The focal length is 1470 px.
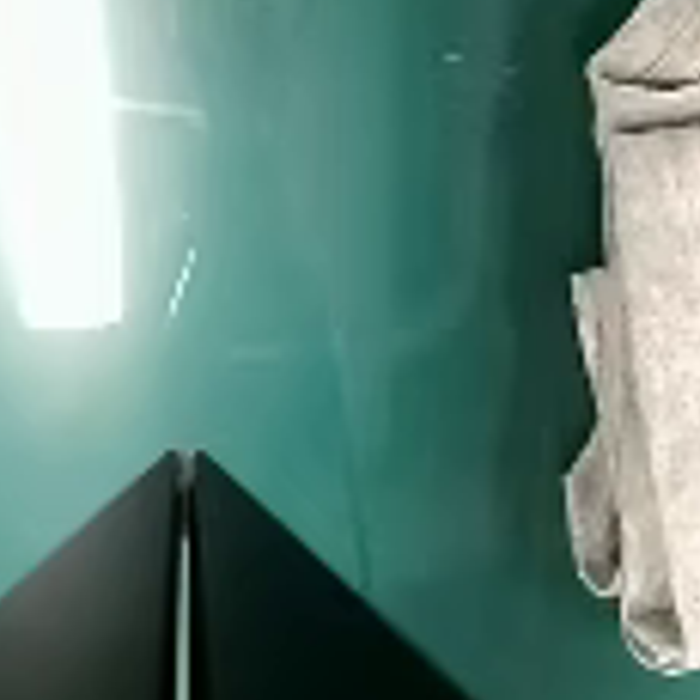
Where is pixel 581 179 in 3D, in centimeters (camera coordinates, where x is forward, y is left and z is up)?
(37.3, -5.8, 4.3)

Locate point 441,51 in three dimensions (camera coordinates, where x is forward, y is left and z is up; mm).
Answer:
(357, -22, 73)

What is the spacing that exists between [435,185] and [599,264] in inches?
1.89

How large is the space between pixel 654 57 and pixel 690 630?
15.1cm

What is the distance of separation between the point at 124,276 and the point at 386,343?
0.07 metres

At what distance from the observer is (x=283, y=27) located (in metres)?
0.35

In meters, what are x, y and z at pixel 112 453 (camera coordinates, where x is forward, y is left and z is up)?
(0.404, 0.066, -0.029)

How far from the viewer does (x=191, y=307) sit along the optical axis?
38.5cm

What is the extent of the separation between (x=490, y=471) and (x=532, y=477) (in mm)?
12

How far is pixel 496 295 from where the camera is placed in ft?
1.27

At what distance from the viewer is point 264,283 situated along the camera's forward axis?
1.254 ft

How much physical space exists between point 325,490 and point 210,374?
4.8 cm

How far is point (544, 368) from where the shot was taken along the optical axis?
397mm

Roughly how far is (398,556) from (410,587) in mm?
11

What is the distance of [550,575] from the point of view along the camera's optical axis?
0.43m

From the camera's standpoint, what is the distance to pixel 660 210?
0.36m

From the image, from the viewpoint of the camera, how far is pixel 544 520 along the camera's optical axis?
41.8 cm

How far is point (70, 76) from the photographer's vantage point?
0.35 meters
